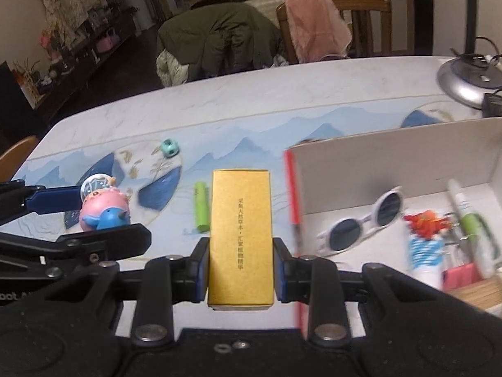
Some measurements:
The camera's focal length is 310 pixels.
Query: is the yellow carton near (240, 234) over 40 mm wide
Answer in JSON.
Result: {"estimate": false}
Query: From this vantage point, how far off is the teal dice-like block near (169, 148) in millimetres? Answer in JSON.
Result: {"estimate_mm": 521}
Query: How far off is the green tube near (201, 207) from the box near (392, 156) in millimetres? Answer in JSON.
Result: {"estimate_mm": 249}
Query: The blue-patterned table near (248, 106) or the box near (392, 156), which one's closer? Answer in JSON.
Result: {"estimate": "box"}
